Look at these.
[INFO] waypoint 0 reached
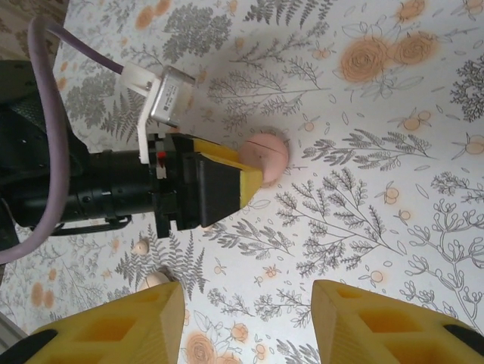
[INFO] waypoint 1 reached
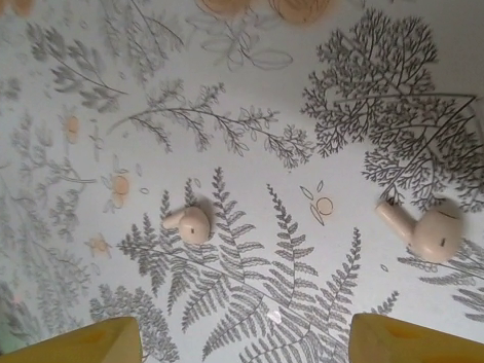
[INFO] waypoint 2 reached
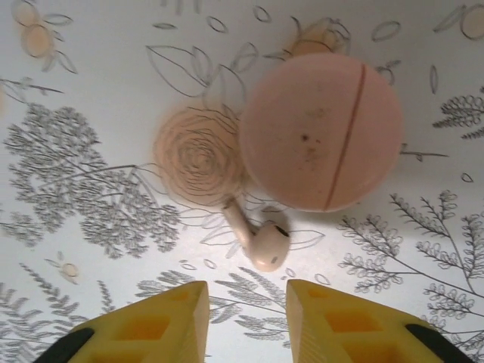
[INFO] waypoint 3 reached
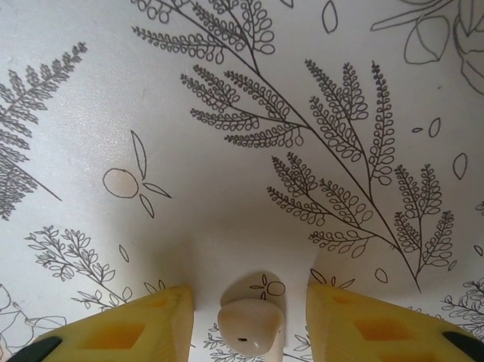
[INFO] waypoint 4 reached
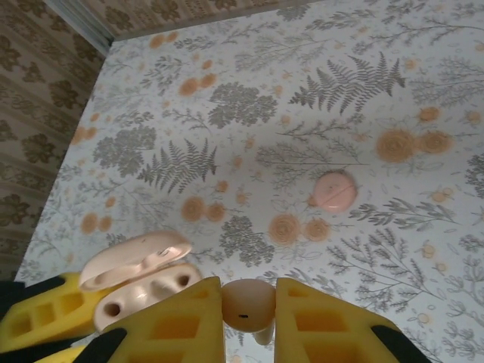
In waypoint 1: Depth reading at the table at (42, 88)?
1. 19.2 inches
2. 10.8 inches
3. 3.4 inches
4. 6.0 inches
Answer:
2
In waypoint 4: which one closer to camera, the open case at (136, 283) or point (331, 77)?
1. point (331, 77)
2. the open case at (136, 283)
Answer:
2
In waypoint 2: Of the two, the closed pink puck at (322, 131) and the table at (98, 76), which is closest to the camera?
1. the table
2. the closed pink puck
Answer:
2
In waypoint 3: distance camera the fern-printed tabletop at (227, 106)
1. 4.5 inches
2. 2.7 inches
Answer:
2
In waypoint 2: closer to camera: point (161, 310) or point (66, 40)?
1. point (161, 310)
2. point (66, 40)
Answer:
1
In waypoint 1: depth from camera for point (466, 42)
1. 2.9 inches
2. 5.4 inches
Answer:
2
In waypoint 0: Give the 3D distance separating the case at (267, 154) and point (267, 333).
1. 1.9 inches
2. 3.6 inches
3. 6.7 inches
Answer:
3
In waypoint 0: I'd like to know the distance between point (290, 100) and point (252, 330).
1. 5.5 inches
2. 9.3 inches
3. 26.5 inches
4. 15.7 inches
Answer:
2
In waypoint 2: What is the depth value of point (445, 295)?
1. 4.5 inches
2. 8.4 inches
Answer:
1
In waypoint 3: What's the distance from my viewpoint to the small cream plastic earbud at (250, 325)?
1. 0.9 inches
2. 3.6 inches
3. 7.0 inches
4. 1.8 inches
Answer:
2
